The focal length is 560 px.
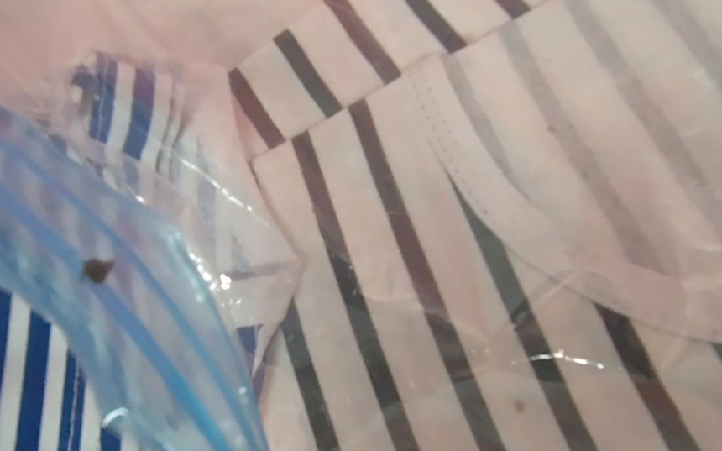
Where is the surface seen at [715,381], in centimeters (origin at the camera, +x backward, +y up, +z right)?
(-13.6, -3.3, 7.7)

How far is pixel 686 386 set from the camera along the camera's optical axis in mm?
137

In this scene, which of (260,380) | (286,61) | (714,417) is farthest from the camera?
(286,61)

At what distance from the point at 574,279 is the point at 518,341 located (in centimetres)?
2.0

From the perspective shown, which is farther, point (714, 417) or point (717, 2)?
point (717, 2)

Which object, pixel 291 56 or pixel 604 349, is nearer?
pixel 604 349

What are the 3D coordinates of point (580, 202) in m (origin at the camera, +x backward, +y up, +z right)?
(-0.151, 0.005, 0.054)

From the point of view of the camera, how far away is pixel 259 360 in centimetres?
15.9

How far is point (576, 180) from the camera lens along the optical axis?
0.15 metres

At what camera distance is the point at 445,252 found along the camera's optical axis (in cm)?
15.4

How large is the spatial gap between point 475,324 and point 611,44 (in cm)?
7.9

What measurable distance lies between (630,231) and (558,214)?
0.053 ft

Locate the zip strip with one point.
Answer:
(26, 217)

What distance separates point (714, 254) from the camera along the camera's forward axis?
5.63 inches

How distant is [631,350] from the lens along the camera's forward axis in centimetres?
14.0

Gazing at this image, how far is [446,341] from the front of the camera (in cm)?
14.8

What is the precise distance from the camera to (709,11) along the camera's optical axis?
161mm
